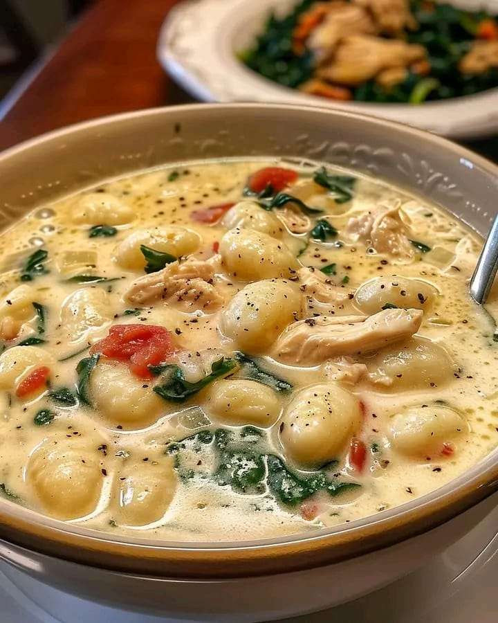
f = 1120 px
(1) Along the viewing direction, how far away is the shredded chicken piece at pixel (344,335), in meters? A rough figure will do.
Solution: Looks like 0.36 meters.
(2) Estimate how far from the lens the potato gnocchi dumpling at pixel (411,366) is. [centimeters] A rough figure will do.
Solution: Close to 35 centimeters.
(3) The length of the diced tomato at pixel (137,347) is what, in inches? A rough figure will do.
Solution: Around 1 inch, longest side.
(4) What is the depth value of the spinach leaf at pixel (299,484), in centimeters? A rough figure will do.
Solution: Roughly 33 centimeters from the viewpoint.
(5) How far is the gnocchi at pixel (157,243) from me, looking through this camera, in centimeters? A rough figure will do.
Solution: The depth is 41 centimeters.
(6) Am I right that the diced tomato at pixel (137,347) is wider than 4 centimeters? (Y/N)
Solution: N.
